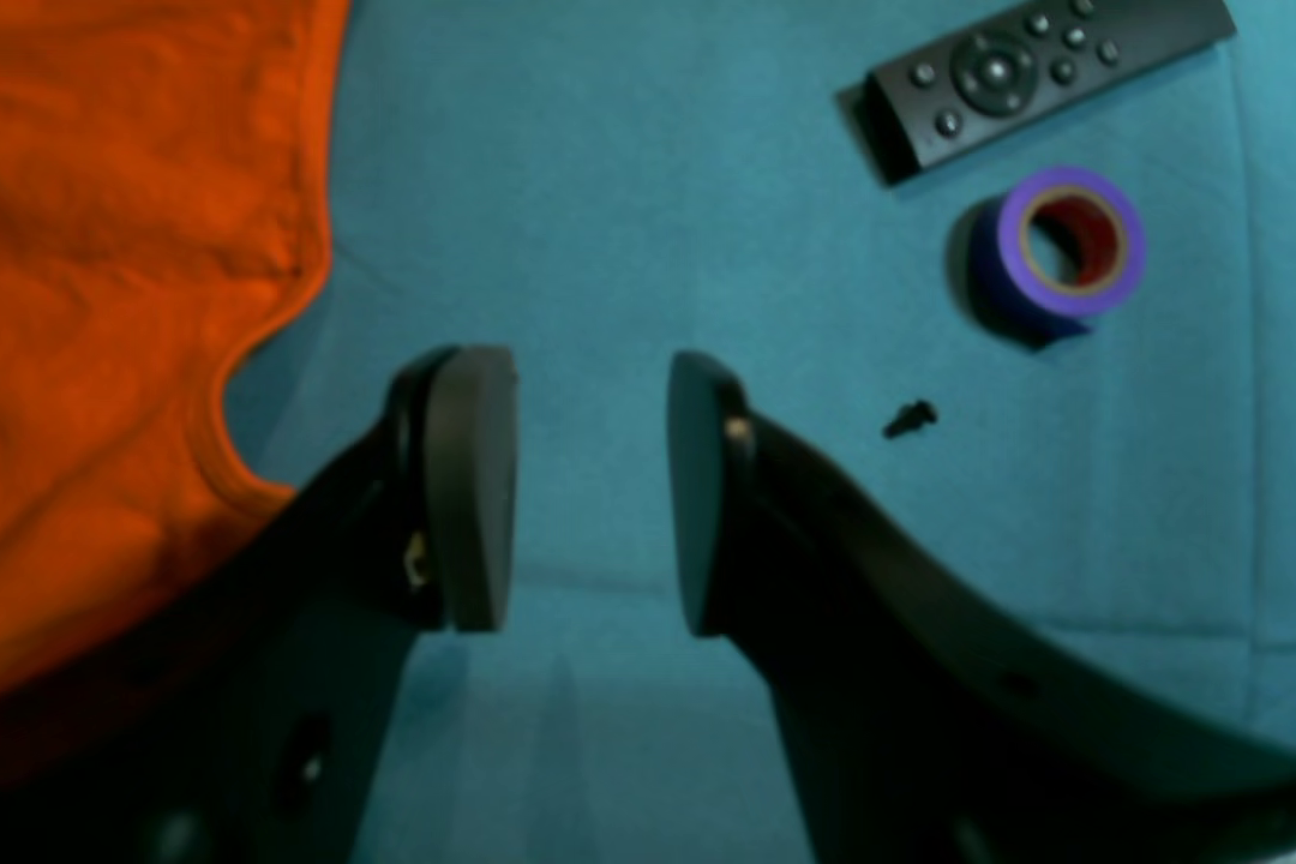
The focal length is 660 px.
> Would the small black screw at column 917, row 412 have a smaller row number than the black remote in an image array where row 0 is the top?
No
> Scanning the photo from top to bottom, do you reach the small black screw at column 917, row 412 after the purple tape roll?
Yes
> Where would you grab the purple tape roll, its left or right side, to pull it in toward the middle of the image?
Left
